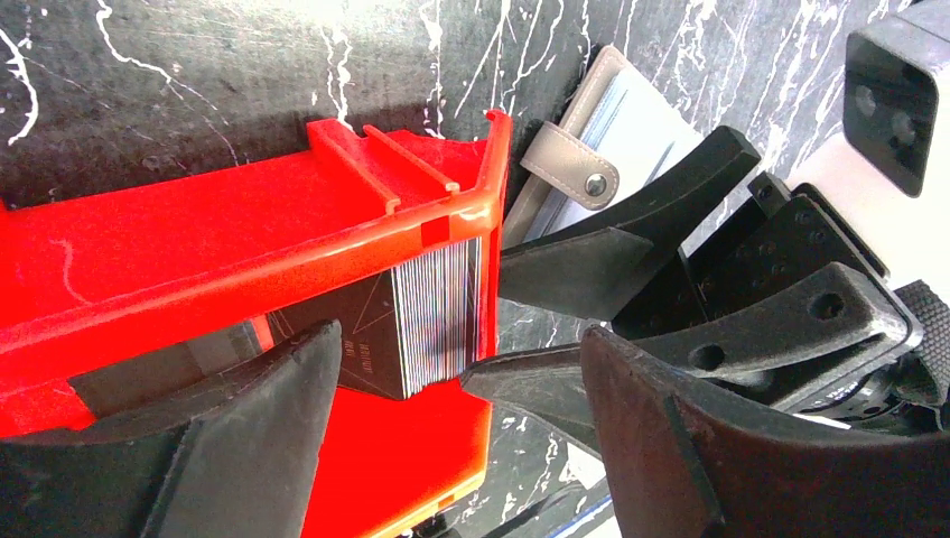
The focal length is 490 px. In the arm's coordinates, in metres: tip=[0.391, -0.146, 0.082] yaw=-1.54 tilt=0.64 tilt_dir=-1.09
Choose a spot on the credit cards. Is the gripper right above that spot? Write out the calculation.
Credit cards: pixel (431, 319)
Going straight down, the gripper lands at: (435, 307)
Offset right in the picture: about -0.002 m
Offset up in the picture: about -0.005 m
Picture right, in the arm's axes = (cos(yaw), sin(yaw)) = (cos(-1.54), sin(-1.54)) = (0.031, -1.000)
Picture up, in the arm's axes = (-sin(yaw), cos(yaw)) = (1.000, 0.031)
Move = offset right * picture right + offset up * picture up = -0.002 * (0.031, -1.000) + (-0.005) * (1.000, 0.031) = (-0.005, 0.002) m
New position = tip + move = (0.391, -0.146) + (-0.005, 0.002) = (0.386, -0.144) m
Length of the move = sqrt((-0.005)^2 + 0.002^2) = 0.005 m
Lined up (within 0.02 m)? 0.005 < 0.02, so yes
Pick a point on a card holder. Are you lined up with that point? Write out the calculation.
Card holder: pixel (566, 163)
Going straight down, the gripper lands at: (435, 307)
Offset right in the picture: about 0.081 m
Offset up in the picture: about 0.022 m
Picture right, in the arm's axes = (cos(yaw), sin(yaw)) = (cos(-1.54), sin(-1.54)) = (0.031, -1.000)
Picture up, in the arm's axes = (-sin(yaw), cos(yaw)) = (1.000, 0.031)
Move = offset right * picture right + offset up * picture up = 0.081 * (0.031, -1.000) + 0.022 * (1.000, 0.031) = (0.025, -0.080) m
New position = tip + move = (0.391, -0.146) + (0.025, -0.080) = (0.416, -0.226) m
Length of the move = sqrt(0.025^2 + (-0.080)^2) = 0.084 m
Lined up (within 0.02 m)? 0.084 >= 0.02, so no
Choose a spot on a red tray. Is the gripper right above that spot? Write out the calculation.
Red tray: pixel (169, 235)
Going straight down, the gripper lands at: (435, 307)
Offset right in the picture: about -0.065 m
Offset up in the picture: about 0.041 m
Picture right, in the arm's axes = (cos(yaw), sin(yaw)) = (cos(-1.54), sin(-1.54)) = (0.031, -1.000)
Picture up, in the arm's axes = (-sin(yaw), cos(yaw)) = (1.000, 0.031)
Move = offset right * picture right + offset up * picture up = -0.065 * (0.031, -1.000) + 0.041 * (1.000, 0.031) = (0.039, 0.066) m
New position = tip + move = (0.391, -0.146) + (0.039, 0.066) = (0.430, -0.080) m
Length of the move = sqrt(0.039^2 + 0.066^2) = 0.077 m
Lined up (within 0.02 m)? 0.077 >= 0.02, so no
